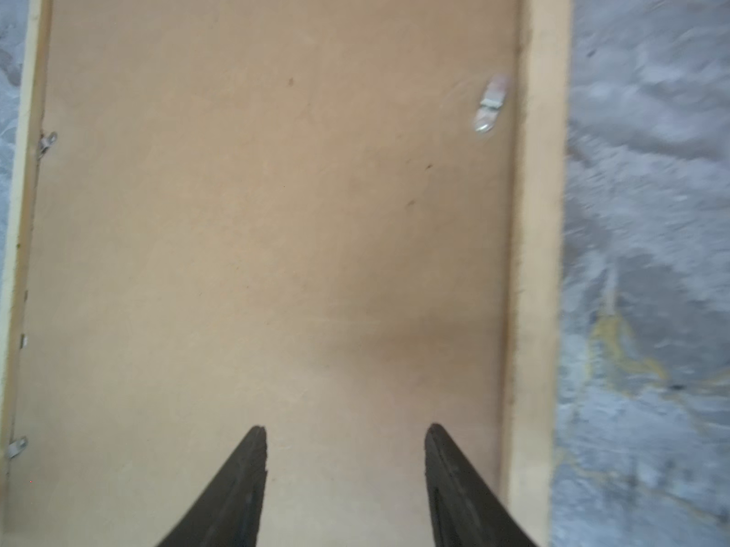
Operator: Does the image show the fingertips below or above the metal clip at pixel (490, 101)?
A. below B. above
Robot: A.
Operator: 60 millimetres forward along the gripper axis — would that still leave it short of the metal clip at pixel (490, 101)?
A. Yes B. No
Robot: A.
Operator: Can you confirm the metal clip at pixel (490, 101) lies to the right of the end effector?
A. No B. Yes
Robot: B.
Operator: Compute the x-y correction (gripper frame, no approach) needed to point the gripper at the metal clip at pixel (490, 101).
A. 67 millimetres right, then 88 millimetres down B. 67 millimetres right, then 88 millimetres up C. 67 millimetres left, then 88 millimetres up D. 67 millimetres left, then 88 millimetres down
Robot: B.
